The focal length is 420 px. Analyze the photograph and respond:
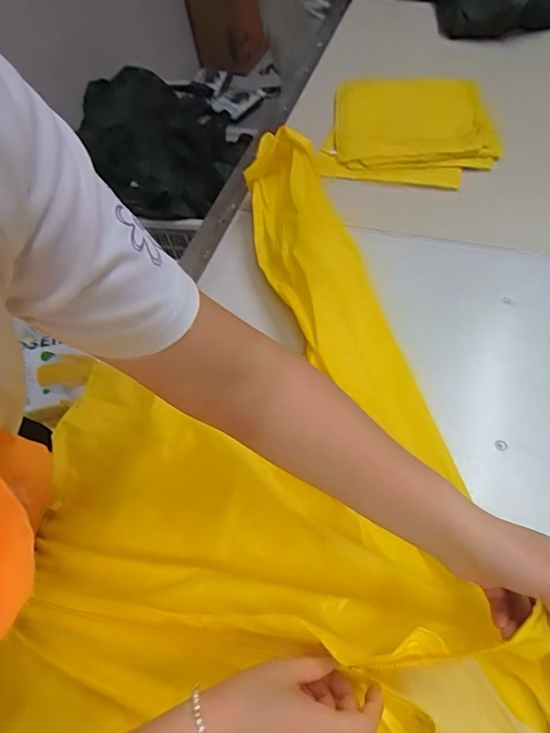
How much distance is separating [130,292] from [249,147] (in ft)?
5.43

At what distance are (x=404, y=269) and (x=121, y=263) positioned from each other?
21.07 inches

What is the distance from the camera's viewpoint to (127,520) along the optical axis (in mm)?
448

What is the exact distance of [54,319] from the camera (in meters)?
0.25

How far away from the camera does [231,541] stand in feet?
1.33

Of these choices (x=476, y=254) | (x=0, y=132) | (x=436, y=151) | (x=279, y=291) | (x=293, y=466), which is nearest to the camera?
(x=0, y=132)

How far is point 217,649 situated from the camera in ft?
1.14

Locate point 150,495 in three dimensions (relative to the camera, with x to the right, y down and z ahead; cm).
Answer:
(-13.0, 14.1, 45.7)

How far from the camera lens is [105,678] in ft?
1.17

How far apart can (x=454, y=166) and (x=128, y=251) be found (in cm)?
74.7

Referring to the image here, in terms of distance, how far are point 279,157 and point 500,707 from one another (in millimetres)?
750

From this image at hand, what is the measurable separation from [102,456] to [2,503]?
27.0 cm

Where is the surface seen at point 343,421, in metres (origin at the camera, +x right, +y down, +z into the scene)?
(0.052, 0.042, 0.301)

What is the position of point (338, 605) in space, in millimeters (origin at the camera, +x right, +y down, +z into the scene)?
(55, 204, 329)

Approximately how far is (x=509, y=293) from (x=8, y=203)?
1.997 ft

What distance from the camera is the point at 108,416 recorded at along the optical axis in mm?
540

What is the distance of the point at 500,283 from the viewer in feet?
2.03

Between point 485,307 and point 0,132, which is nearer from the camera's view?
point 0,132

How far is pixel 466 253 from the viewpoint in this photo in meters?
0.67

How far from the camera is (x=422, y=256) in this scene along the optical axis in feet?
2.25

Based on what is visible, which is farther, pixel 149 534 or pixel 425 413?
pixel 425 413

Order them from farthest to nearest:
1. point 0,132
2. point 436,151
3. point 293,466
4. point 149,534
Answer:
point 436,151, point 149,534, point 293,466, point 0,132

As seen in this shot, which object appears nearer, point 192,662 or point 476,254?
point 192,662
